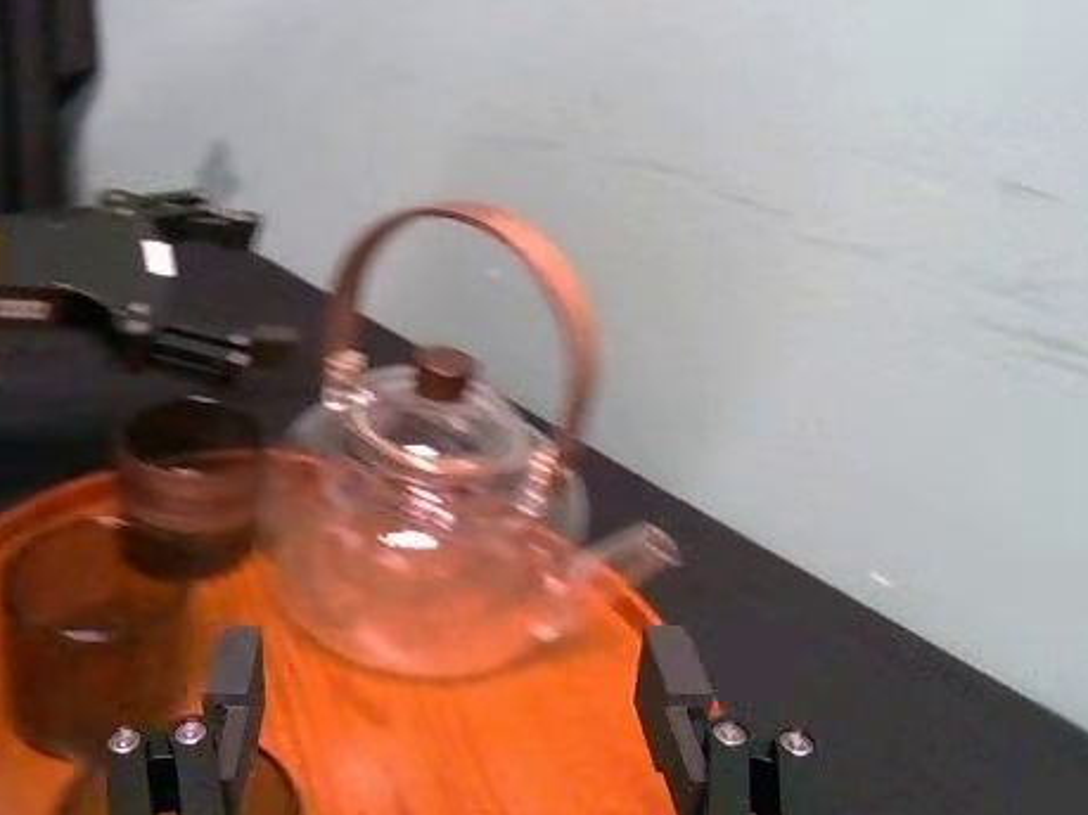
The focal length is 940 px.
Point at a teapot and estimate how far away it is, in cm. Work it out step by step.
Pixel: (427, 560)
Endpoints: (360, 240), (508, 663)
Span in the image = √((508 - 360)² + (663 - 240)²) = 448 px
True span ≈ 18.9 cm
Distance from the camera = focal length × true span / span in the image = 940 × 18.9 / 448 = 39.7 cm
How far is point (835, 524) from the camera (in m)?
0.508
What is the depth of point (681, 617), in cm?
45.5
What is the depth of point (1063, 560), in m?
0.430
